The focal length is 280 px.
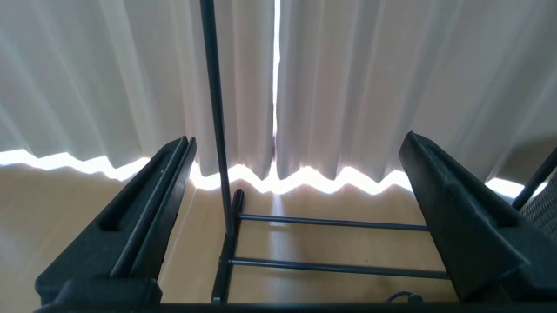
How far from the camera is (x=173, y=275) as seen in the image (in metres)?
0.80

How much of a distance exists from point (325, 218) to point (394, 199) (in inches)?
10.55

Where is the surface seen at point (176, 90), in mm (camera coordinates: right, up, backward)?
(-320, 217, -918)

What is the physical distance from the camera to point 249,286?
2.573 ft

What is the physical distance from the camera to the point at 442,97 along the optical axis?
2.770ft

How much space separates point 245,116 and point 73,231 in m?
0.67

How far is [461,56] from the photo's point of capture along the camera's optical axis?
0.77 meters

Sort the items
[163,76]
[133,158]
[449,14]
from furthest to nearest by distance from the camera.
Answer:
1. [133,158]
2. [163,76]
3. [449,14]

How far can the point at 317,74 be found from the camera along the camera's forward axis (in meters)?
0.84

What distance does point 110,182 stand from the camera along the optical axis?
1.06 m

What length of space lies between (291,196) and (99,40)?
2.580 feet

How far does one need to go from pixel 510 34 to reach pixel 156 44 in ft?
3.15

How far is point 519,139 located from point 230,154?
0.96 meters

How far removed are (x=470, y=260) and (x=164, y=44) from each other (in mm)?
890

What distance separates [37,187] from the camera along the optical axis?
1.04m

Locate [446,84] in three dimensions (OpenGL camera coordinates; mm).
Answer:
(505, 213, -820)

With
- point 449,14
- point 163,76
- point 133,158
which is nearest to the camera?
point 449,14

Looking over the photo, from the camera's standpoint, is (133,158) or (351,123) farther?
(133,158)

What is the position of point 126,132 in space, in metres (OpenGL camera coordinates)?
(-0.546, 0.092, -1.039)

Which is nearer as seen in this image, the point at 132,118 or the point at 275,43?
the point at 275,43

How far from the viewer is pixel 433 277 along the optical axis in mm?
793

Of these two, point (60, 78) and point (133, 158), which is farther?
point (133, 158)

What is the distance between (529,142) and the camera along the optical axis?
0.90 metres
